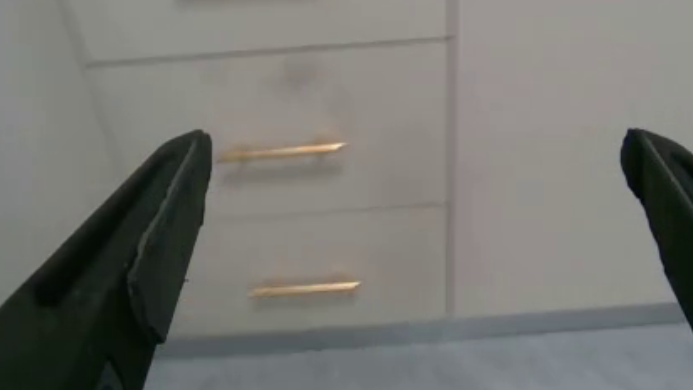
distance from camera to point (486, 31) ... 61 centimeters
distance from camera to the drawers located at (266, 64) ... 63 centimeters
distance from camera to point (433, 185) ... 74 centimeters
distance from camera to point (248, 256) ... 81 centimeters
